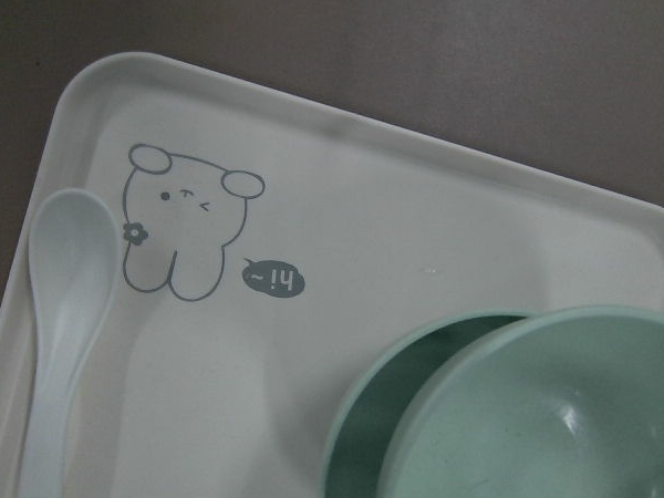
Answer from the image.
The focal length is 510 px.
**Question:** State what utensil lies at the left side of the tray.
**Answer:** A pale spoon

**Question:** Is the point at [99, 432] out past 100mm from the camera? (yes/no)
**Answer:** yes

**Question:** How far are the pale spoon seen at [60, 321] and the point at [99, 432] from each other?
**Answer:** 52mm

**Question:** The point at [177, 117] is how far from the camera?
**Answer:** 229mm

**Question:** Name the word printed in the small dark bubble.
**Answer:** hi~

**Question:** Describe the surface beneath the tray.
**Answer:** The tray rests on a plain, grey-brown surface.

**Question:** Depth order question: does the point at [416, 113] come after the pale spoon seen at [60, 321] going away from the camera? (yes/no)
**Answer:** yes

